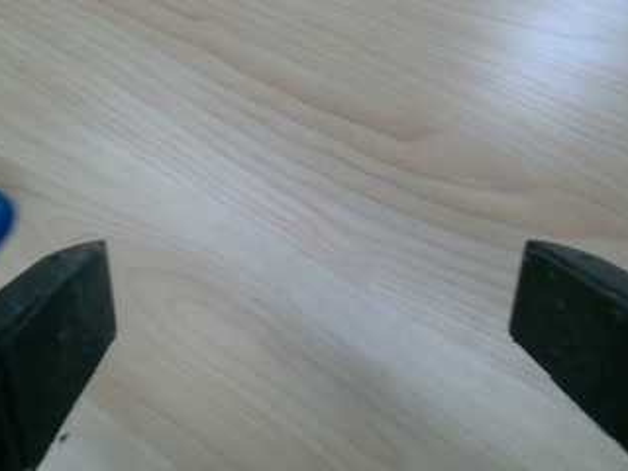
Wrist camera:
What's the depth of the point at (344, 342) in this frame, in centimeters? No need to be exact.

17

How far off is the point at (526, 436) from whoever took this picture, in centimeters? No need to be exact.

16

I'd like to know the distance between the point at (344, 342) and the point at (526, 436). (Unit: centimeters) No need to be exact.

7

